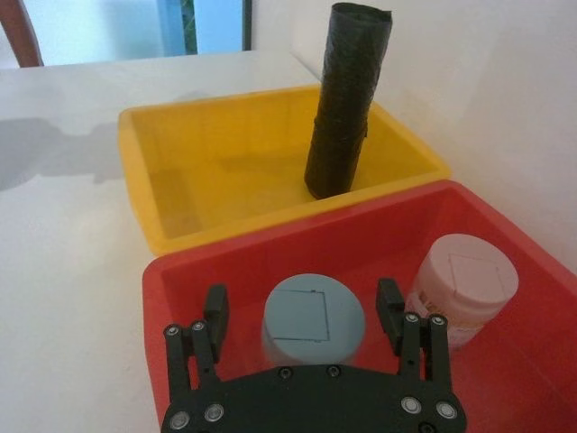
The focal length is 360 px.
Input: The blue-lidded jar at (x=313, y=314) — depth? Write numbers in words.
Output: Seventeen centimetres.
Input: what depth is pixel (x=155, y=389) at
Write numbers in words.
Output: Sixteen centimetres.
Input: Let me know how far beyond pixel (x=367, y=281) pixel (x=45, y=96) sits along the viewing direction. Write numbers in words.
Output: Sixteen centimetres.
